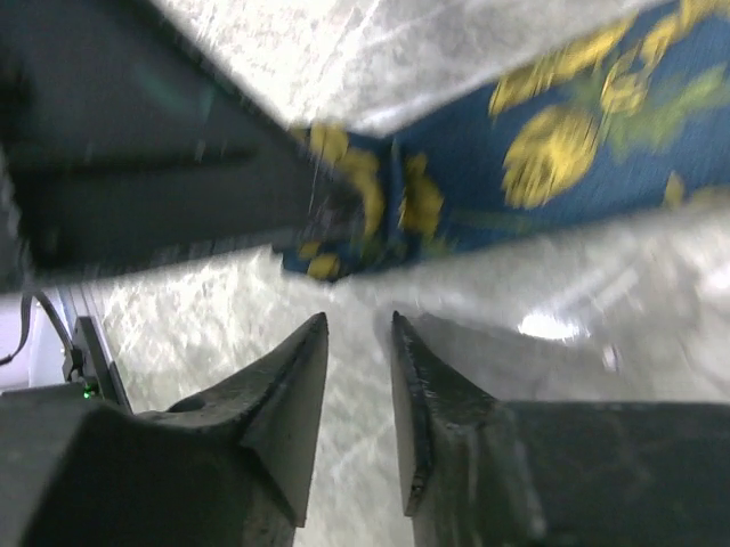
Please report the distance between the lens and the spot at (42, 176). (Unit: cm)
8.2
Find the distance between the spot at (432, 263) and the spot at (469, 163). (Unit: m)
0.033
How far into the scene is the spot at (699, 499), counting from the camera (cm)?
2.9
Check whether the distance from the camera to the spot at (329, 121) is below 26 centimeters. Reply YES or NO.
YES
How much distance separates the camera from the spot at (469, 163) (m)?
0.130
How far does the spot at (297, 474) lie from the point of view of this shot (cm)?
9.7
